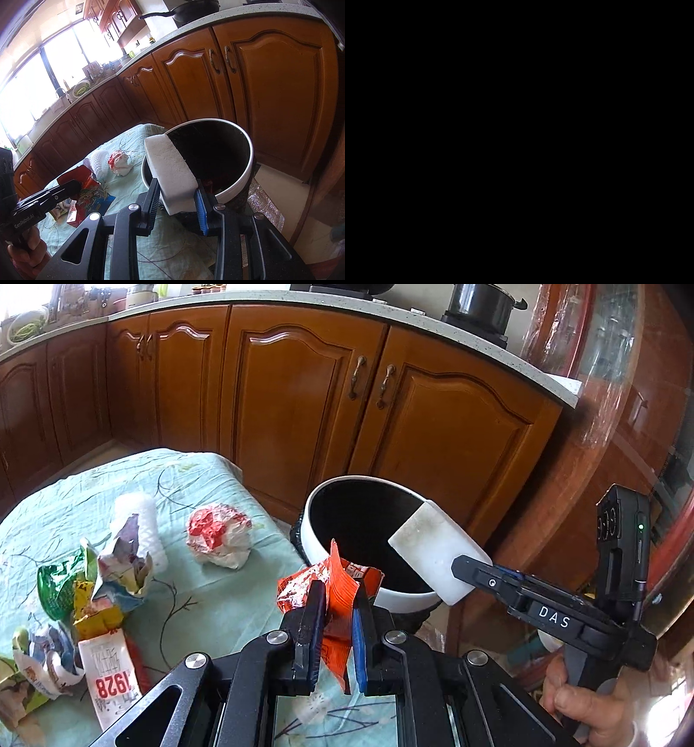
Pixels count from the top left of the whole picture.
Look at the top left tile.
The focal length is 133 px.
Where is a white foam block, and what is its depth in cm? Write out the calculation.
Location: (170, 163)
Endpoints: (157, 179), (188, 168)
Span in pixels = √((188 − 157)² + (179 − 168)²) = 33 px
True span ≈ 2.9 cm
Distance from the camera = focal length × true span ÷ span in pixels = 133 × 2.9 ÷ 33 = 11.7 cm
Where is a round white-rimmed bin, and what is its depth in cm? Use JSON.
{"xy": [248, 170], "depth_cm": 15.7}
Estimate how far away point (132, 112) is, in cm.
160.5
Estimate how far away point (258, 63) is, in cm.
31.4
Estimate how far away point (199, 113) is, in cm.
76.1
